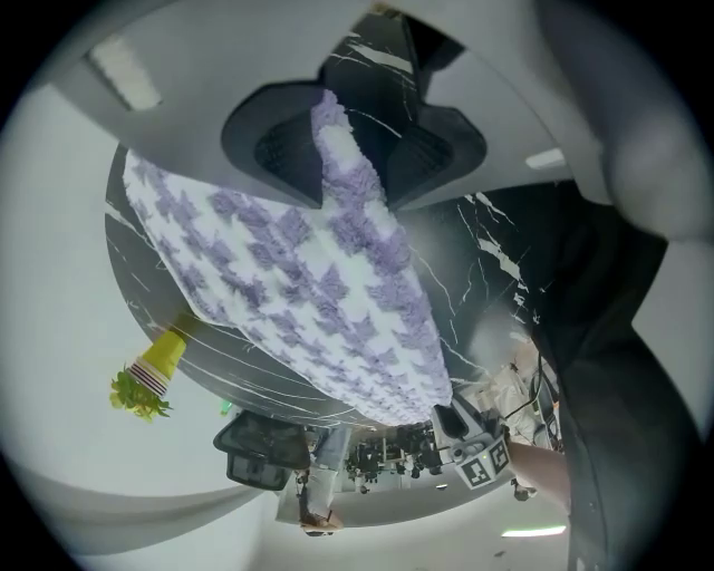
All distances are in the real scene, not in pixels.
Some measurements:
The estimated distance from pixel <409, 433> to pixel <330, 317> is 473 cm.
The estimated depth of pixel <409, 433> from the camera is 316 cm.
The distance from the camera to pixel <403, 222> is 12 cm.
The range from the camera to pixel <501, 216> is 11 cm.
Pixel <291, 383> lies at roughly 27 cm from the camera.
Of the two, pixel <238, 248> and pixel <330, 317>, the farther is pixel <330, 317>.
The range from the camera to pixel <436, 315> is 17 cm.
